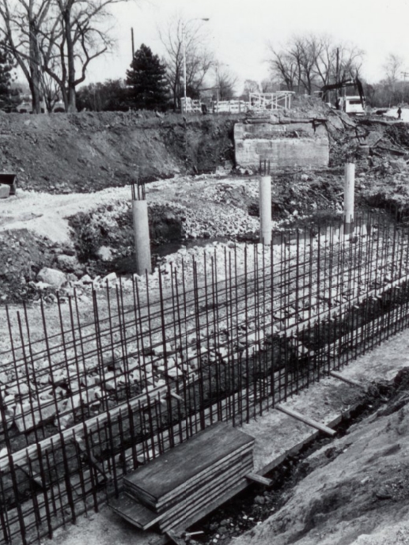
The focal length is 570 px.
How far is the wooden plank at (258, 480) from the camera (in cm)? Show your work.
Endpoints: (245, 475), (271, 484)
Physical span ≈ 30.4 cm
Apparent span = √((271 - 245)² + (484 - 475)²) = 28 px
Depth = focal length × physical span / apparent span = 570 × 30.4 / 28 = 618.9 cm
